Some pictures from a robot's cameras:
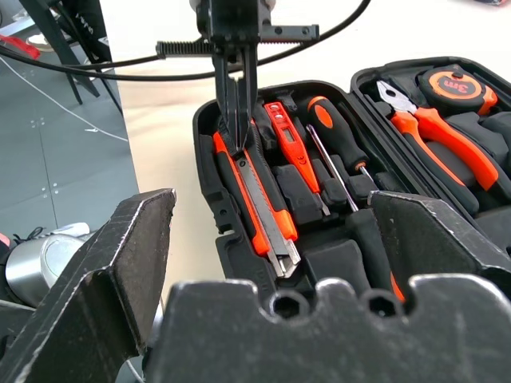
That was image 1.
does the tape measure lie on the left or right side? Right.
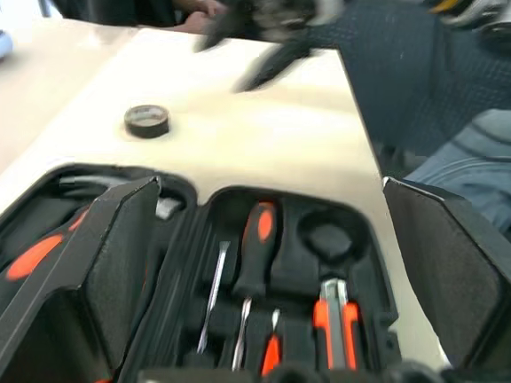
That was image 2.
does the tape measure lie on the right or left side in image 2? Left.
